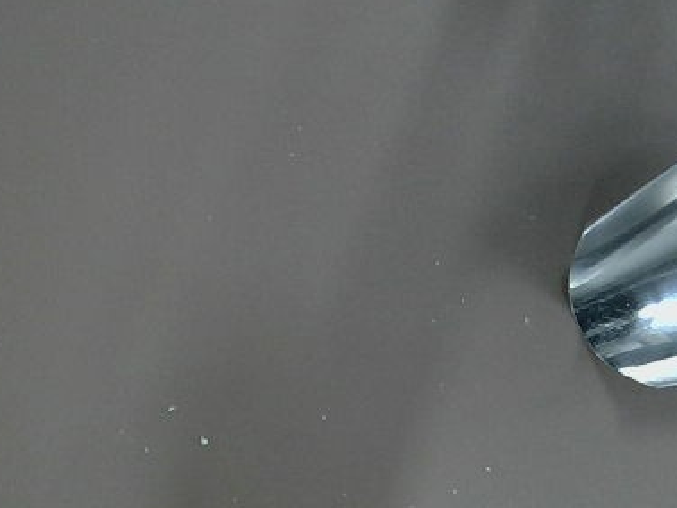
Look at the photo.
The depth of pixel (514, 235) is 345 millimetres.
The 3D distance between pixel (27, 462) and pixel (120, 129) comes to 149 millimetres.
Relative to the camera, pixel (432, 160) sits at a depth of 355 millimetres.
